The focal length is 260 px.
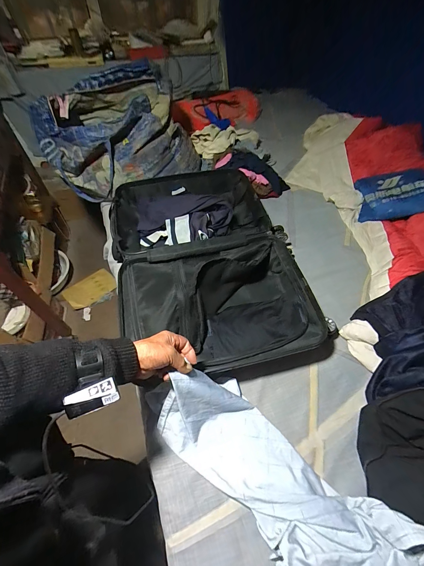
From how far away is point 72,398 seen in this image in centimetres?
35.4

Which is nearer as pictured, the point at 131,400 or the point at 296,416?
the point at 296,416

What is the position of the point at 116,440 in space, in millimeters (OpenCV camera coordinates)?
(-443, 725, 1209)

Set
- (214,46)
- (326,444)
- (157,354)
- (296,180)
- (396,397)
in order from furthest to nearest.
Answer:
(214,46)
(296,180)
(326,444)
(396,397)
(157,354)

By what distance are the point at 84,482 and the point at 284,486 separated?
367 mm

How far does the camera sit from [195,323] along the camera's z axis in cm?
70.1

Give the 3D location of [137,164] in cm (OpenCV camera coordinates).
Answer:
(-27.9, -44.2, 97.5)

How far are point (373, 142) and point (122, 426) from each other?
5.603 feet

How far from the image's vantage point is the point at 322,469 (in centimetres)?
54.7

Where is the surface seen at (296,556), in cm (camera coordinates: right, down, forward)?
(14.1, 45.4, 43.4)

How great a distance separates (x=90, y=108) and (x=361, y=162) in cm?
117.6

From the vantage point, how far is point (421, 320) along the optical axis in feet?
1.872

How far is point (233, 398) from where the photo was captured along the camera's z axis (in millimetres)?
553

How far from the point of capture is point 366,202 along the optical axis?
98.7 centimetres

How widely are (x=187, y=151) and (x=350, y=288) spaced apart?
0.816 meters

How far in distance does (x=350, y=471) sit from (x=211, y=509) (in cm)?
29.5

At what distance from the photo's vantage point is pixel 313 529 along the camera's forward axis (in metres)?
0.465

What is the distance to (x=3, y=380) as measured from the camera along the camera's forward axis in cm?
32.7

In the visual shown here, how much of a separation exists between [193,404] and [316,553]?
0.312 m

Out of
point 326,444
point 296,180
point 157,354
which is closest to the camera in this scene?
point 157,354

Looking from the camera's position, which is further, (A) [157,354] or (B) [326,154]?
(B) [326,154]

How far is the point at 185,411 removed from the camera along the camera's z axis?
523 mm

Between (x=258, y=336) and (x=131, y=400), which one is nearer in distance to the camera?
(x=258, y=336)
